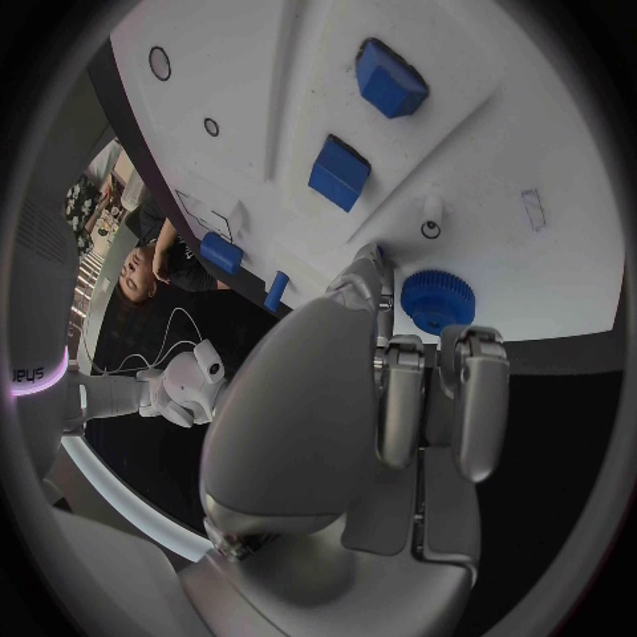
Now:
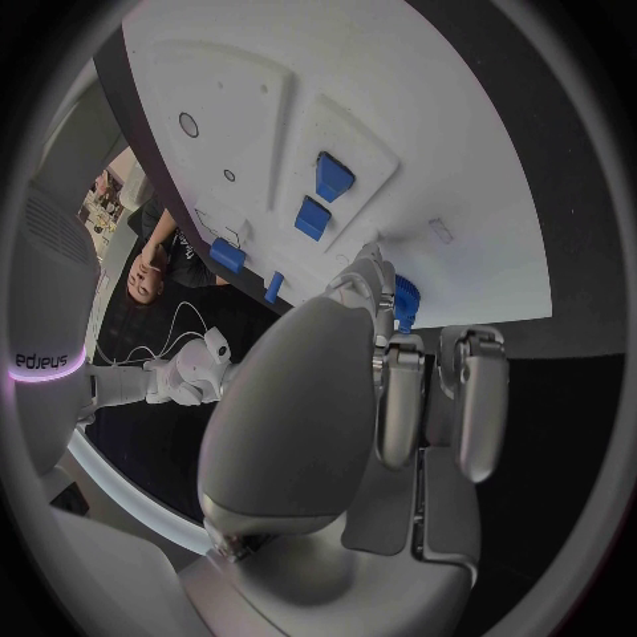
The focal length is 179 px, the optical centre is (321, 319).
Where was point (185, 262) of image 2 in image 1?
[184, 262]
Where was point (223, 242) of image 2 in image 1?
[215, 236]
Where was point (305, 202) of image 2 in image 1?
[328, 146]
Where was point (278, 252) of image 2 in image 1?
[281, 245]
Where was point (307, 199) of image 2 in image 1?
[331, 141]
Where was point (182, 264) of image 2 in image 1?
[181, 265]
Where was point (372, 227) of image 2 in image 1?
[433, 196]
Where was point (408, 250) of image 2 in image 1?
[478, 237]
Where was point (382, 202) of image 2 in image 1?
[459, 152]
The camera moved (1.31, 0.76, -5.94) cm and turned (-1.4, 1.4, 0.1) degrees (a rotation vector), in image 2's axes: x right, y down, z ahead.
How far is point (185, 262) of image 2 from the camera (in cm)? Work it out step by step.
Same point in image 1: (184, 262)
Lens distortion: too large to triangulate
Depth: about 75.0 cm
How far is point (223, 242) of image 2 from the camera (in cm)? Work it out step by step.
Same point in image 1: (215, 236)
Lens distortion: too large to triangulate
Depth: about 27.0 cm
